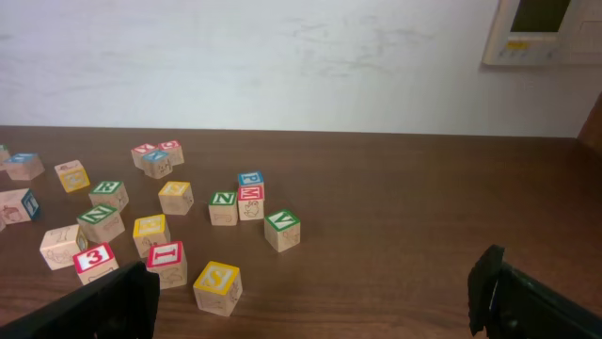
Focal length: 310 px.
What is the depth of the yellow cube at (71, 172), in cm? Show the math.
True size ~ 4.1 cm
Endpoints: (67, 162), (78, 189)
Apparent size = sqrt((78 - 67)**2 + (189 - 162)**2) = 29 px
Depth = focal length * true size / apparent size = 310 * 4.1 / 29 = 43.8 cm
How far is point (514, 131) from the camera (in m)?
0.622
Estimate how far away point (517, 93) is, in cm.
58.4
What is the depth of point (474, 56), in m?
0.551
